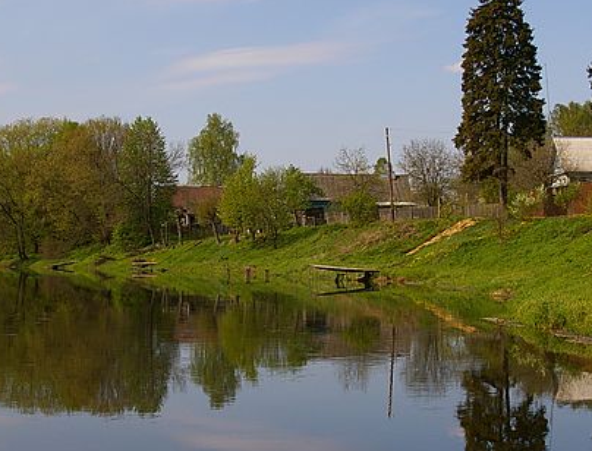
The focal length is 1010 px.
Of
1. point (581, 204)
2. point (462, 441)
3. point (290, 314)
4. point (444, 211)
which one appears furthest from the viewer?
point (444, 211)

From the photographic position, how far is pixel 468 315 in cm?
3209

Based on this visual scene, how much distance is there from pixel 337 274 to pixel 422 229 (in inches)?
271

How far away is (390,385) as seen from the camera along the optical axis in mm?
19616

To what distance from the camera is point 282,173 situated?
7660cm

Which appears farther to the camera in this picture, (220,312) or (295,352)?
(220,312)

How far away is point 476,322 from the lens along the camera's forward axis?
29.9 m

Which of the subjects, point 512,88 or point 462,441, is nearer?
point 462,441

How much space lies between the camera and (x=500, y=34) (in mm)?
51761

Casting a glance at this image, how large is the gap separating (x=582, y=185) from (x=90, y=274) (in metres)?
39.7

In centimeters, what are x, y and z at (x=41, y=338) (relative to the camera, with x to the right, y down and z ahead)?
(-721, 322, 2847)

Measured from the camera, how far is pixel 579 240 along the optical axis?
4064 centimetres

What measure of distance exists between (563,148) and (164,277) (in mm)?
33959

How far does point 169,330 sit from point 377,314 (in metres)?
7.50

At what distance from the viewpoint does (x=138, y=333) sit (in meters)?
30.1

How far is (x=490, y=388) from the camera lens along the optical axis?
733 inches

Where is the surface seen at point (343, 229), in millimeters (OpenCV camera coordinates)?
(3206, 285, 68677)

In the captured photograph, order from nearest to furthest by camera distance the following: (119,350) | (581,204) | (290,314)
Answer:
(119,350) < (290,314) < (581,204)

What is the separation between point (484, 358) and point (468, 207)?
36.6 m

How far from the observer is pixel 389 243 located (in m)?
59.7

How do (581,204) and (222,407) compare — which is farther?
(581,204)

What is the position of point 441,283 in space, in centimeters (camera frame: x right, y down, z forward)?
(639, 256, 4454)

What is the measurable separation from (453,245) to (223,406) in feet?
113
